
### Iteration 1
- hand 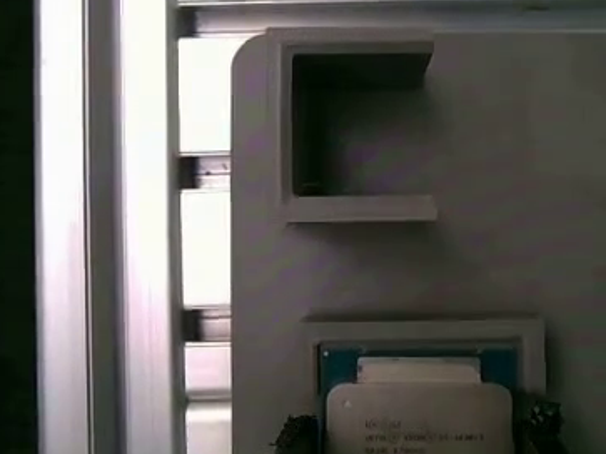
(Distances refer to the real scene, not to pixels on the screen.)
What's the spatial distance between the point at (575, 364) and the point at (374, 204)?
76 mm or so.

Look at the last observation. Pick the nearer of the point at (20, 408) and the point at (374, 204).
Looks like the point at (374, 204).


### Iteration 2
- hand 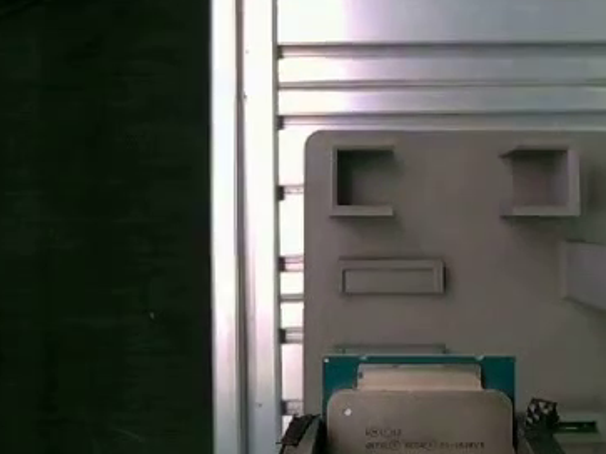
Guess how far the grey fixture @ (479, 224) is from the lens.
The grey fixture @ (479, 224) sits about 360 mm away.

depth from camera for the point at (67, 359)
Looks like 1258 mm.

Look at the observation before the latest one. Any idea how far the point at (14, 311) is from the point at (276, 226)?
Just about 992 mm.

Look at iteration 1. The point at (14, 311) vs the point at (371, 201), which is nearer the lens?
It looks like the point at (371, 201) is nearer.

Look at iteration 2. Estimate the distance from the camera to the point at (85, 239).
Around 1251 mm.

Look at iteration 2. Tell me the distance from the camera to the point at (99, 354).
Around 1250 mm.

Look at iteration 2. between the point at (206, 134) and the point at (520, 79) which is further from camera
The point at (206, 134) is deeper.

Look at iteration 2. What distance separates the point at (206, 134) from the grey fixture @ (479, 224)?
About 918 mm.

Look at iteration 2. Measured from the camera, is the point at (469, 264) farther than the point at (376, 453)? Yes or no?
yes

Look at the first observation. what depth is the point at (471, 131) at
Roughly 164 mm from the viewpoint.

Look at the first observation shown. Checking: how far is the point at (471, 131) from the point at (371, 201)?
I'd say 50 mm.

